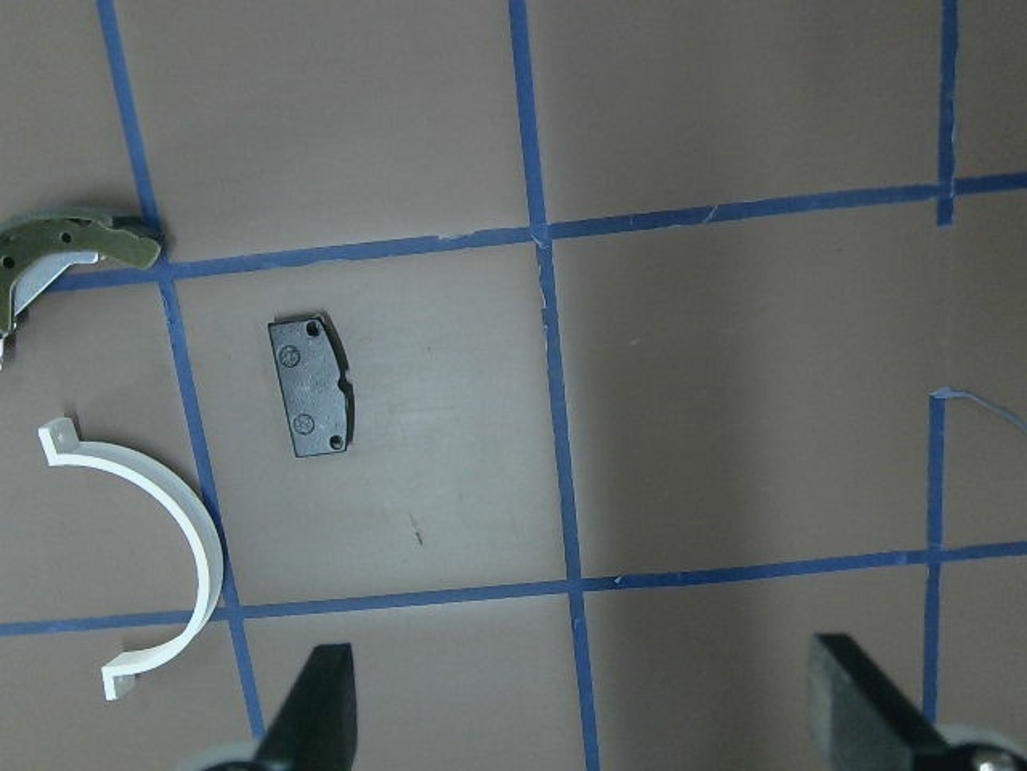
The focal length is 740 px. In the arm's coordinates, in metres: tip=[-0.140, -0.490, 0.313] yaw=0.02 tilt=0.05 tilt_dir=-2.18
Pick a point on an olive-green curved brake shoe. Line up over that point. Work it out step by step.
Olive-green curved brake shoe: pixel (40, 244)
Where the gripper would land: (556, 398)
Error right in the image ≈ -0.310 m
Error up in the image ≈ 0.103 m
Image right, in the arm's axes = (cos(yaw), sin(yaw)) = (cos(0.02), sin(0.02)) = (1.000, 0.020)
Image up, in the arm's axes = (-sin(yaw), cos(yaw)) = (-0.020, 1.000)
Move = error right * image right + error up * image up = -0.310 * (1.000, 0.020) + 0.103 * (-0.020, 1.000) = (-0.312, 0.097) m
Goal = tip + move = (-0.140, -0.490) + (-0.312, 0.097) = (-0.452, -0.393) m
Length of the move = sqrt((-0.312)^2 + 0.097^2) = 0.327 m
Lined up before moving (within 0.02 m)? 0.327 >= 0.02, so no
